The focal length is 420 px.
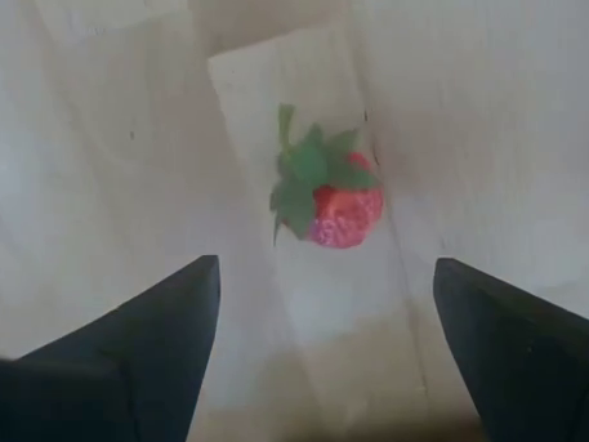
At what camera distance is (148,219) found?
5.83 inches

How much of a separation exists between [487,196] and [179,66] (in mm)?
111

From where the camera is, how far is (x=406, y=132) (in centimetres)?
13.6

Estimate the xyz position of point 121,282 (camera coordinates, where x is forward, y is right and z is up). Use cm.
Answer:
(15.7, -6.6, -2.4)

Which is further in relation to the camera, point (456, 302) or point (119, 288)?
point (119, 288)

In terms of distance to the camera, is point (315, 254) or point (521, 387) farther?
point (315, 254)

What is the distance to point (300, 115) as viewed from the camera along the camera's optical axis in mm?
135

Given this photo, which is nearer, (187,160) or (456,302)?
(456,302)

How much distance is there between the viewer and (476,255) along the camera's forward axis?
5.97 inches

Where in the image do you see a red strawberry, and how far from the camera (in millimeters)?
[335,209], 118 millimeters

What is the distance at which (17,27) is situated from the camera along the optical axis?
12.6cm

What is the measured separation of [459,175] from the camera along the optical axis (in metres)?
0.141

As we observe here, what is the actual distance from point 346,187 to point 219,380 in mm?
104

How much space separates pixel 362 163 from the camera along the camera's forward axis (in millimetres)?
128

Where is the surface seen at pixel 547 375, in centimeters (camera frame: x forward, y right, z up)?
(6.9, 4.1, -2.5)

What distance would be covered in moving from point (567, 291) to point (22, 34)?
0.207 m

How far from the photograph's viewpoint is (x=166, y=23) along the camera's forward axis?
0.125m

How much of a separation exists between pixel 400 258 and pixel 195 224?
75 mm
